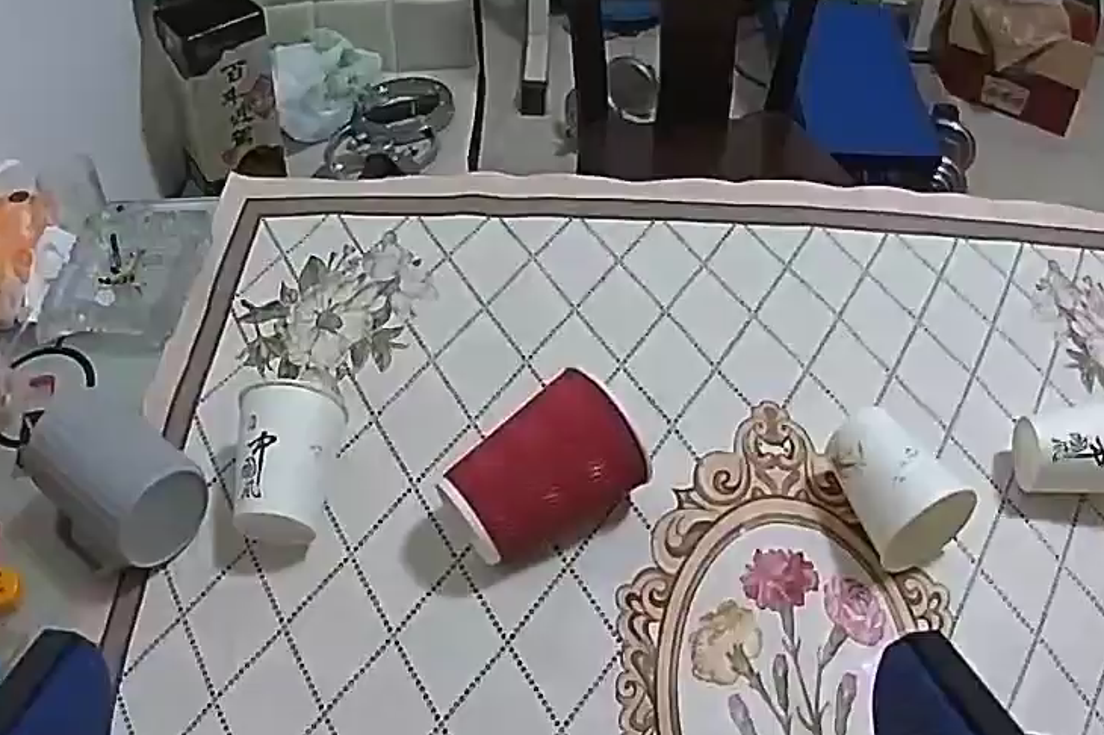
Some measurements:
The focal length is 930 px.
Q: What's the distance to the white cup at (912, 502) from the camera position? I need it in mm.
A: Roughly 502 millimetres from the viewpoint.
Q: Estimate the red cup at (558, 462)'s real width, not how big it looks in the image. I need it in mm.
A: Looks like 116 millimetres.
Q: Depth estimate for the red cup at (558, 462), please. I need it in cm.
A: That's 53.4 centimetres.
